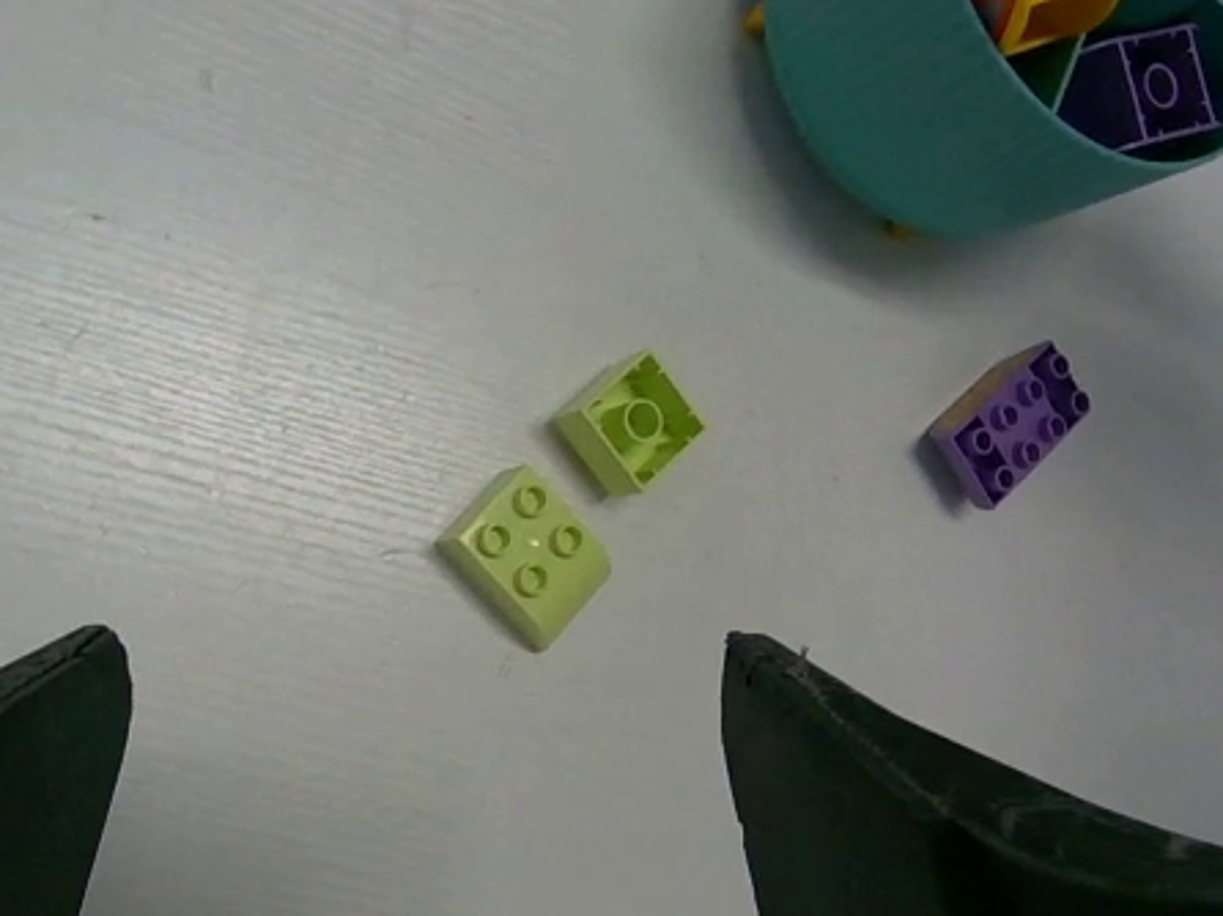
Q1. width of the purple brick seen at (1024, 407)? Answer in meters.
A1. 0.035 m

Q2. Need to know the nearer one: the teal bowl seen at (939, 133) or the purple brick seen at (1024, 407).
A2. The teal bowl

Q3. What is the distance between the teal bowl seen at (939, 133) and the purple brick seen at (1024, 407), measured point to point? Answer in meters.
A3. 0.117 m

